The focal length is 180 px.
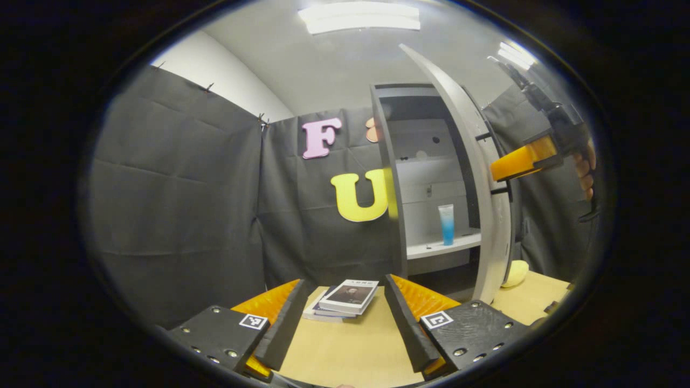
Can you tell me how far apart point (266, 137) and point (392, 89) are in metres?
1.045

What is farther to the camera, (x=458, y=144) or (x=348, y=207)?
(x=348, y=207)

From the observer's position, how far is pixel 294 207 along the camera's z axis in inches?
41.80

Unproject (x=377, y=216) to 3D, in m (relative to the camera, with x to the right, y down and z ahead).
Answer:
(0.191, 0.132, 0.969)

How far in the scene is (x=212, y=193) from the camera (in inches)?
29.08

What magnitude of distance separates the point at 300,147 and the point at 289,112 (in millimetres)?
1986

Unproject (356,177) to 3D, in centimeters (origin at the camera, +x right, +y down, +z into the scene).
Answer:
(7.6, -13.7, 105.6)

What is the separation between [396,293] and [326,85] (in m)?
2.891

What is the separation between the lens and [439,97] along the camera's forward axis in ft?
1.644

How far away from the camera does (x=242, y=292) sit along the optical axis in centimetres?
70.6

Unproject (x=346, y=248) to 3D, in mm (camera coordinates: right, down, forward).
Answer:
(16, 347, 971)

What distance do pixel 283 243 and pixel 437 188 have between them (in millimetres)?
953

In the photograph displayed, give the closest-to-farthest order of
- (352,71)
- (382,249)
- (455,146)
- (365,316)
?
(365,316) → (455,146) → (382,249) → (352,71)

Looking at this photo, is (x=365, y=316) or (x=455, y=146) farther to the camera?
(x=455, y=146)

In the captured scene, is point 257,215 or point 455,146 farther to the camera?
point 257,215

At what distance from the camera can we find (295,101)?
2.464 m

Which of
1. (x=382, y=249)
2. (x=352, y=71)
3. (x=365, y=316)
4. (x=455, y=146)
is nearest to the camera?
(x=365, y=316)

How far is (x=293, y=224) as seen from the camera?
40.70 inches

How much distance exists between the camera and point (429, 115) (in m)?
0.703

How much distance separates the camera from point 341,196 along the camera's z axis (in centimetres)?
103.5

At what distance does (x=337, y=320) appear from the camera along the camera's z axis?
0.512 meters

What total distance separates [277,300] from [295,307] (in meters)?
0.015

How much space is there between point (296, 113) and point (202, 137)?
2537 millimetres
